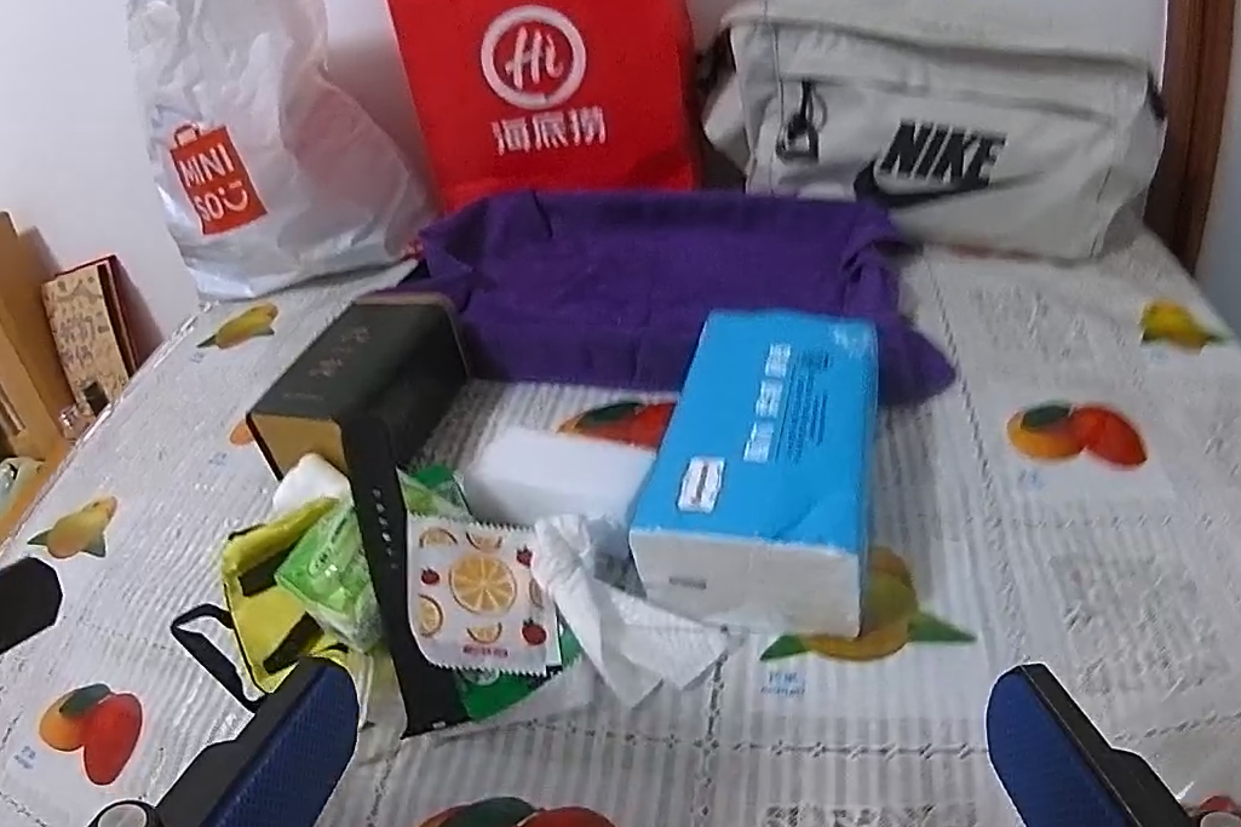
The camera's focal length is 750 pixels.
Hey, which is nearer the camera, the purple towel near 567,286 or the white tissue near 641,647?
the white tissue
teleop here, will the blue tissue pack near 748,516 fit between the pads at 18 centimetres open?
yes
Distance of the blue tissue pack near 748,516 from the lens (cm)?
approx. 27.6 centimetres
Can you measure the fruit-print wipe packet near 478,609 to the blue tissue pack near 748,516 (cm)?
approx. 11.1 centimetres
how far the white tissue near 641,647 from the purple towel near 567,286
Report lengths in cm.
approx. 31.9 centimetres
